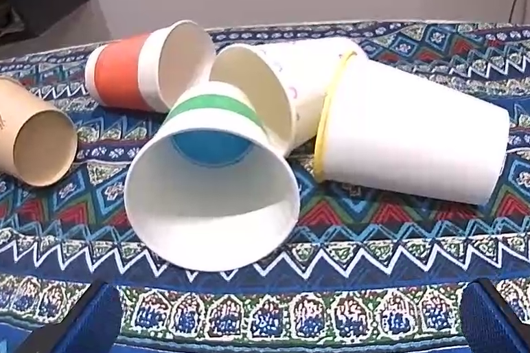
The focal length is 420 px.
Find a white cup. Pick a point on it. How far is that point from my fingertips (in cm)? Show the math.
Where the fingertips would meet: pixel (288, 283), depth ≈ 12.9 cm
White cup: pixel (448, 152), depth ≈ 18.9 cm
Forward = object depth - fingertip depth = 18.9 - 12.9 = 6.0 cm
Right of the fingertips ≈ 7.6 cm
Down from the fingertips ≈ -4.3 cm
Straight-line distance = √(forward² + right² + down²) = √(6.0² + 7.6² + (-4.3)²) = 10.6 cm
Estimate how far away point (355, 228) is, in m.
0.21
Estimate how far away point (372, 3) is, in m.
1.03
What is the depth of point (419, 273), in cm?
18.1
